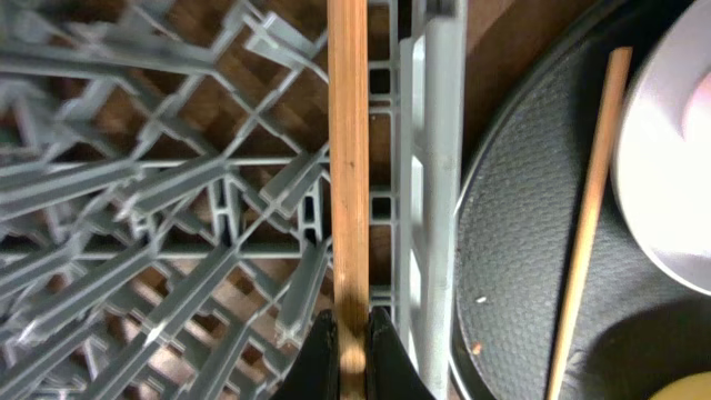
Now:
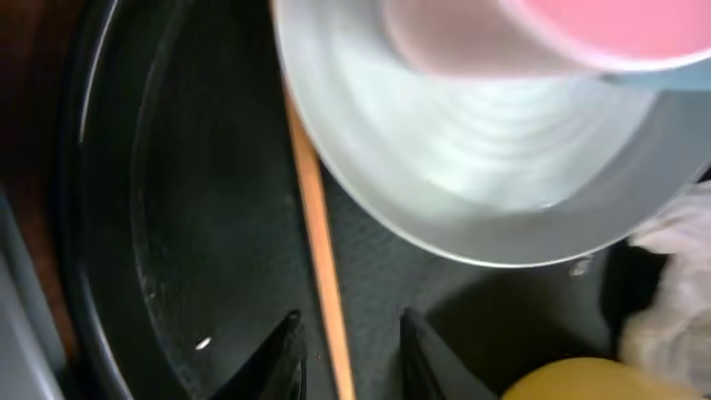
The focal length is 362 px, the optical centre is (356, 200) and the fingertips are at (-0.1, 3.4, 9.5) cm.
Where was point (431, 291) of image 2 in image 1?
[630, 307]
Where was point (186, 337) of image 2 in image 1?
[469, 288]
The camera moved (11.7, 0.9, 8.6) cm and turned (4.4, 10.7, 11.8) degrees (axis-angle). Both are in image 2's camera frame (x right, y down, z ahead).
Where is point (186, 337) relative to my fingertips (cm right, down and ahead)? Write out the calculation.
Match in image 1: (469, 288)
Lens distortion: small
Without the rotation = (469, 288) rotated by (-4.4, -10.7, -11.8) degrees = (418, 296)
Parallax in x = 418 - 186 = 232 px
Pixels from centre = 418 - 356 = 62 px
Depth = (focal length · move right - pixels from centre · move ahead) / parallax = (362 · 11.7 - 62 · 8.6) / 232 = (4235.4 - 533.2) / 232 = 3702.2 / 232 = 16.0 cm
Right of the camera = (x - centre x) · depth / focal length = (186 - 356) · 16.0 / 362 = -7.5 cm
Down from the camera = (y - centre y) · depth / focal length = (337 - 200) · 16.0 / 362 = 6.1 cm
From the fingertips = (right, down, depth) - fingertips = (-7.5, 6.1, 16.0) - (-0.1, 3.4, 9.5) = (-7.4, 2.7, 6.5) cm
Between the fingers? no
